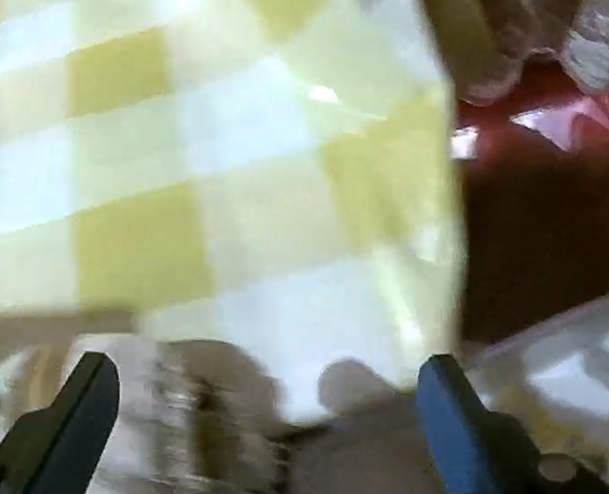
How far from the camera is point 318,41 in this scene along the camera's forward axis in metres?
0.22

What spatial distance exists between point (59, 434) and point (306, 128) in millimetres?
174

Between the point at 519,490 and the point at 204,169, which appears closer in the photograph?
the point at 519,490

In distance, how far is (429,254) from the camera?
197 mm

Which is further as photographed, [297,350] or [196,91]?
[196,91]

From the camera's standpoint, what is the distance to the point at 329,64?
0.22 metres

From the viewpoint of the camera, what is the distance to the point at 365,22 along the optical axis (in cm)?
20.3

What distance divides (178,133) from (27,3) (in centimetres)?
16.6

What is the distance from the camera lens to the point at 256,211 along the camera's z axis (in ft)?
0.70

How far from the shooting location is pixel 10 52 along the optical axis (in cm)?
26.6

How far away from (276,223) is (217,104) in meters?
0.07

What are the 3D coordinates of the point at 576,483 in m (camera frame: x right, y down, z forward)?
(0.043, 0.037, 0.070)

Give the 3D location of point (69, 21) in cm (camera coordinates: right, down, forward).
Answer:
(-13.6, -13.3, 27.2)

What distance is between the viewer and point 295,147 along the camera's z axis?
0.23 meters

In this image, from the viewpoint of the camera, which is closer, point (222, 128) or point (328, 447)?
point (328, 447)

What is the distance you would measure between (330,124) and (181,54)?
8.9 centimetres

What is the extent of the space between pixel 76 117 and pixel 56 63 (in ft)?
0.16

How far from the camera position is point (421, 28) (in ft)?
0.67

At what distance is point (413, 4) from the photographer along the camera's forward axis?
20.5cm

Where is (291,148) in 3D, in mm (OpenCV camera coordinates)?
(-5, -42, 225)

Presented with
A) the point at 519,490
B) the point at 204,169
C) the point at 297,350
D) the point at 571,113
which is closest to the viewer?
the point at 519,490

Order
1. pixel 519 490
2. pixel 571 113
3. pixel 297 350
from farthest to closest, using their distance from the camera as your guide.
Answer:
pixel 571 113, pixel 297 350, pixel 519 490

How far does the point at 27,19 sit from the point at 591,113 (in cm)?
116.0
